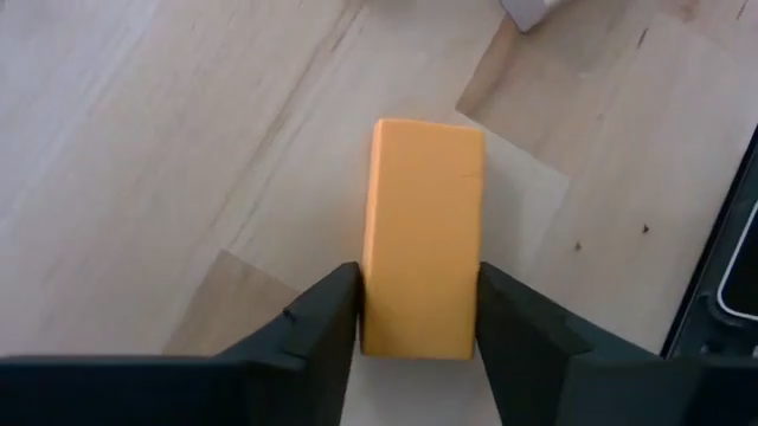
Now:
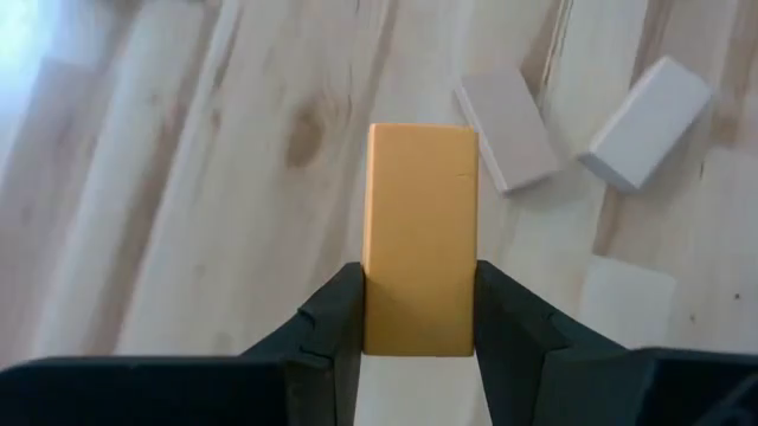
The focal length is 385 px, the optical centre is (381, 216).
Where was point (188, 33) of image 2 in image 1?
out of view
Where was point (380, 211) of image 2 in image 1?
moved
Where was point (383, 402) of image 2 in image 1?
[18, 266]
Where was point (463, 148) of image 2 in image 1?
moved
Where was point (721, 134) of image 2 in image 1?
out of view
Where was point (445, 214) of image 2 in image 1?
moved
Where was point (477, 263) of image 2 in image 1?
on the gripper
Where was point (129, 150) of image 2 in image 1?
out of view
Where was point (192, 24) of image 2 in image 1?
out of view
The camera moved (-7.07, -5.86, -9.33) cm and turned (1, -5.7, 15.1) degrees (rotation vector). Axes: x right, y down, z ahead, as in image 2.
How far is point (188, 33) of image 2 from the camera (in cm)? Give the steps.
Same point in image 1: out of view, so can't triangulate
Depth by eye ≈ 20.9 cm
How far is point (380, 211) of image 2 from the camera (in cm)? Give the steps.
Same point in image 1: it moved, so can't triangulate
Depth by eye ≈ 10.3 cm
